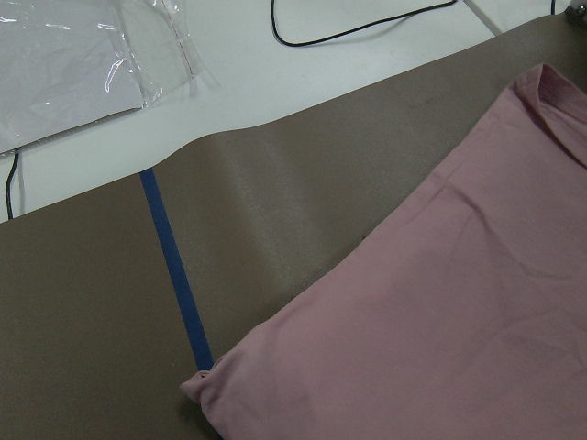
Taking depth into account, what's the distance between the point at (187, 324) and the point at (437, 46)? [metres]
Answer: 0.421
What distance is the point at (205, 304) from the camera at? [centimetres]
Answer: 26.7
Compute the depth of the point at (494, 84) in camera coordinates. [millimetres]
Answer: 328
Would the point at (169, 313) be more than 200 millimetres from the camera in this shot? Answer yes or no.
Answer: yes
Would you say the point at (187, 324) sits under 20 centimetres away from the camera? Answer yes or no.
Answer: no
